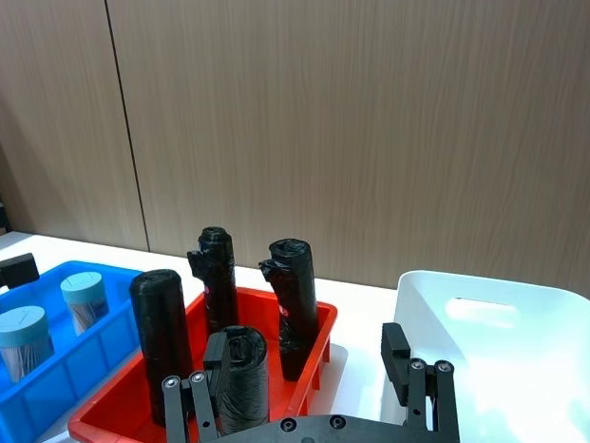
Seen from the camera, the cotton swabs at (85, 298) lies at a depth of 18.7 in.
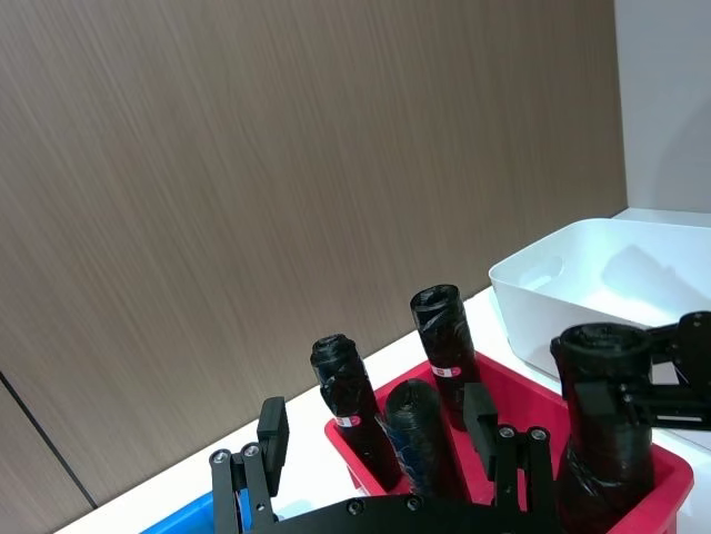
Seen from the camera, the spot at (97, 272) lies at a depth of 18.3 in.
